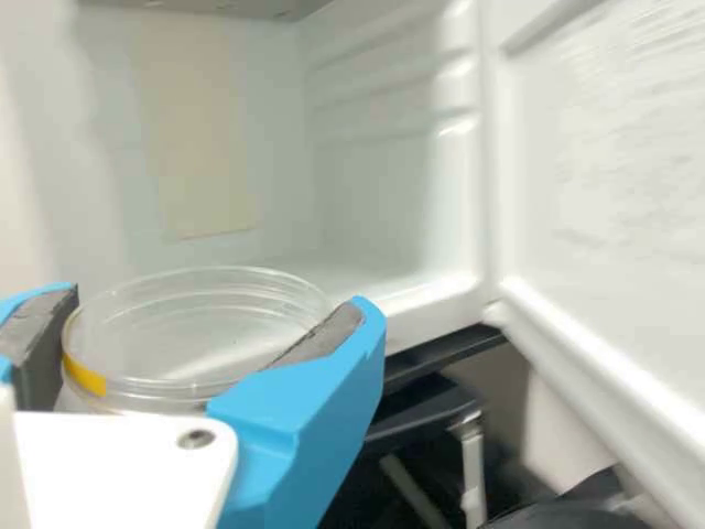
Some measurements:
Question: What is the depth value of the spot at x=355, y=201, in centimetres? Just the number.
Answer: 53.9

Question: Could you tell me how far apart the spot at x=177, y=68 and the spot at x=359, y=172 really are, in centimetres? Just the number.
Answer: 21.1

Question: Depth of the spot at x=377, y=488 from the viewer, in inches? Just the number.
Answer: 19.6

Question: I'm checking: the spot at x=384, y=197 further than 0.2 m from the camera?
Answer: yes

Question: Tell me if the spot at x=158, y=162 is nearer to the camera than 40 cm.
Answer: no

